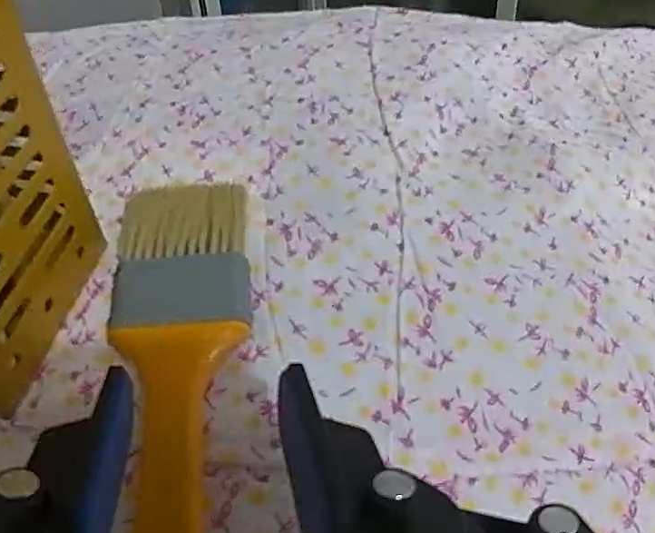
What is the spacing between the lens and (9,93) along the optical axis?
122 millimetres

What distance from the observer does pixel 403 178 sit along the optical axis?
204 millimetres

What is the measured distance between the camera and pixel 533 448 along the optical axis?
14.3 centimetres

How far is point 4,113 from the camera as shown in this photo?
125mm

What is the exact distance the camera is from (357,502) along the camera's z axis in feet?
0.272

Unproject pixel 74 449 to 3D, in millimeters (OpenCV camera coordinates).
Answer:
(-42, 32, 86)

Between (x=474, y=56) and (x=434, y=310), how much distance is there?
14.5 centimetres

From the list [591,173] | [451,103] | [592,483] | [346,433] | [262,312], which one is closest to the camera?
[346,433]

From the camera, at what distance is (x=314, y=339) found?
6.49 inches

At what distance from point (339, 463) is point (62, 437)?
0.049m

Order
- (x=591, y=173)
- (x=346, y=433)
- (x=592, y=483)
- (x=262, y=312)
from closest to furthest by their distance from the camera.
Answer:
(x=346, y=433), (x=592, y=483), (x=262, y=312), (x=591, y=173)

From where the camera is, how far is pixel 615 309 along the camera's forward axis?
169mm

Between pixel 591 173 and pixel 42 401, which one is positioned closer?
pixel 42 401

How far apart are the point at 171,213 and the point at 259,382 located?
54 millimetres

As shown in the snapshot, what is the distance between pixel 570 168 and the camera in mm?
208

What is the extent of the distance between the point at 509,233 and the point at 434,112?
0.068 meters

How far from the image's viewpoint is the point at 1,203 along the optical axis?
0.428 feet

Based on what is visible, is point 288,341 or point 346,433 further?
point 288,341

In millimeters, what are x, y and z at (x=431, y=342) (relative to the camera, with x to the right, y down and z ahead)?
(31, 22, 164)

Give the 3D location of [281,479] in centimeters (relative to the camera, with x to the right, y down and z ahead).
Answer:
(-1.0, 5.6, 13.9)

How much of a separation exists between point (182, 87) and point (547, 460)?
0.210m

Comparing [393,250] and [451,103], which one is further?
[451,103]

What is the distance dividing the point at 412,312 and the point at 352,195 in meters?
0.052
